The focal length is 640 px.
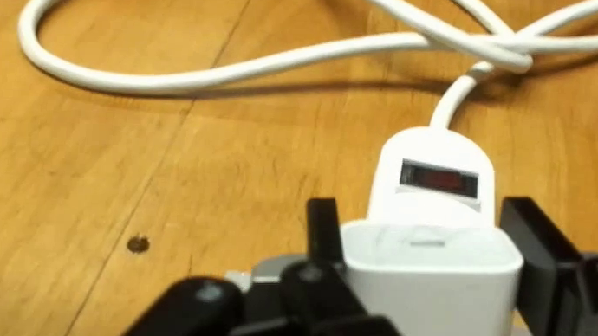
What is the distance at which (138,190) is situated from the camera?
11.63 inches

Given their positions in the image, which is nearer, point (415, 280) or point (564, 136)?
point (415, 280)

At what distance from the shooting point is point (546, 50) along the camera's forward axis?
14.19 inches

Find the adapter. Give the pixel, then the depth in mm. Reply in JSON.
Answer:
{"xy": [431, 202], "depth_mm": 254}

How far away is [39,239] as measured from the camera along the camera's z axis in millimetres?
273

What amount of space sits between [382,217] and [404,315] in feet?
0.334

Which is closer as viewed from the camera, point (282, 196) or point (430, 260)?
point (430, 260)

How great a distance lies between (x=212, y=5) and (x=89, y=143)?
139 millimetres

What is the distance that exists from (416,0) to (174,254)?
0.829 ft

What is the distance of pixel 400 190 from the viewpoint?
0.257m

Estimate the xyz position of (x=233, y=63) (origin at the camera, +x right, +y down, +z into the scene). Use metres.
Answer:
(-0.037, -0.059, 0.369)

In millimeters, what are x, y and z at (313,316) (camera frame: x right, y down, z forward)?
(2, 25, 105)

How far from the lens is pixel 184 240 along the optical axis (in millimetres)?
277

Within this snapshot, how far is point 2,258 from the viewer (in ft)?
0.869

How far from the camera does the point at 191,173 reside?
1.002 ft

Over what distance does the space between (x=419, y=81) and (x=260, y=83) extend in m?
0.091

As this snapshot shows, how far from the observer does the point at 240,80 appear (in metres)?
0.342
